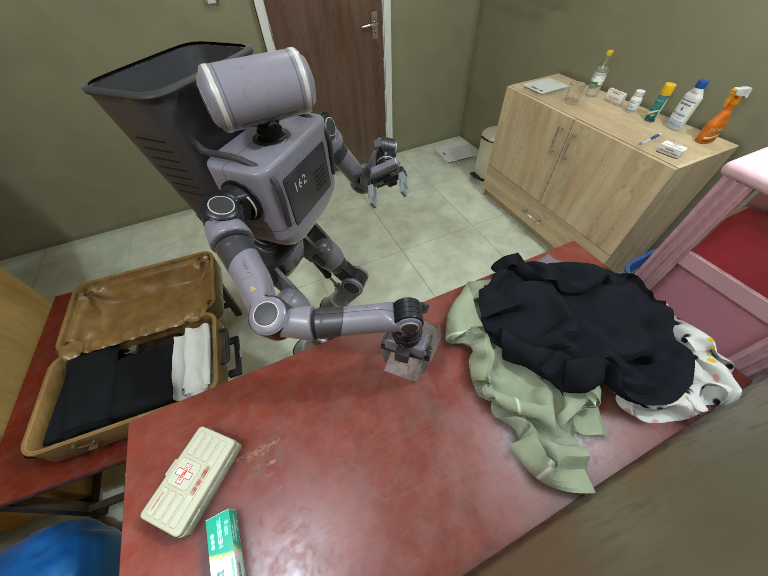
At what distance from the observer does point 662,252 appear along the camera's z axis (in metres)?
0.937

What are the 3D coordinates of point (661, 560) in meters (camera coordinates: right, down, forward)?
(0.246, 0.241, 0.273)

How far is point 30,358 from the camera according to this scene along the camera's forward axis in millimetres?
1291

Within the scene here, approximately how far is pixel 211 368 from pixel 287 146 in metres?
0.794

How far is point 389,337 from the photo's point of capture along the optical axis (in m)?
0.714

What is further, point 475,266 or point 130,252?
point 130,252

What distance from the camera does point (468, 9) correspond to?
240.3cm

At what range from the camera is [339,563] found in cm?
60.6

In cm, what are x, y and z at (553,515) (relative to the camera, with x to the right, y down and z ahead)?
(35.3, 47.3, 64.1)

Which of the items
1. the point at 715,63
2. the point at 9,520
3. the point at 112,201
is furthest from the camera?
the point at 112,201

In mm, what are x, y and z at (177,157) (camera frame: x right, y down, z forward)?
(-517, -327, 772)

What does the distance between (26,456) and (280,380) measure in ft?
2.865

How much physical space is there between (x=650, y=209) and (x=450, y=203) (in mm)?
1300

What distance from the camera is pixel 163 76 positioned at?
0.852 m

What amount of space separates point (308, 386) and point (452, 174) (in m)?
2.463

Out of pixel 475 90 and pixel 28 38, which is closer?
pixel 28 38

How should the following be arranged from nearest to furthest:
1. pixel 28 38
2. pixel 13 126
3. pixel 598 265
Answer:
pixel 598 265, pixel 28 38, pixel 13 126

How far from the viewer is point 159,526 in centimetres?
61.4

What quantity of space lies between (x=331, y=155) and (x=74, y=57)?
6.420 feet

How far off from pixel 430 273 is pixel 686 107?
1.456 meters

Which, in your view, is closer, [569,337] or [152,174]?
[569,337]

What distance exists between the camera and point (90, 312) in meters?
1.272

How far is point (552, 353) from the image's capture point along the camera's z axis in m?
0.795
